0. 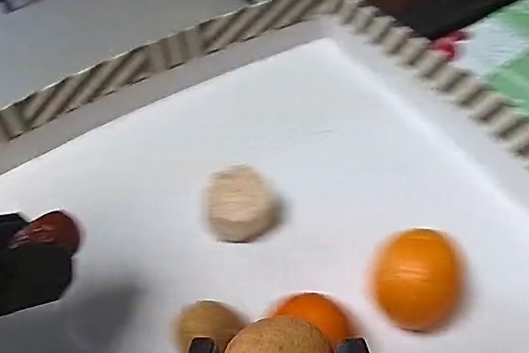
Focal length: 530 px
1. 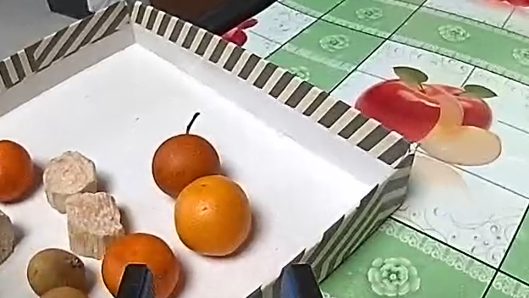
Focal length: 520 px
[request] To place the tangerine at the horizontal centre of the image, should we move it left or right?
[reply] Right.
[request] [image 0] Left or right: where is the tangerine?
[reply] Right.
